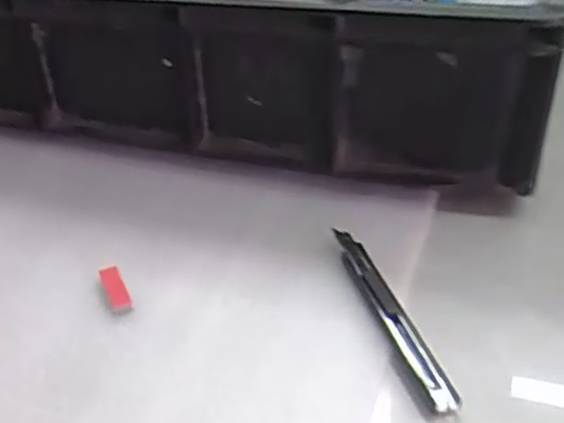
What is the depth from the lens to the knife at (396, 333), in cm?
37.0
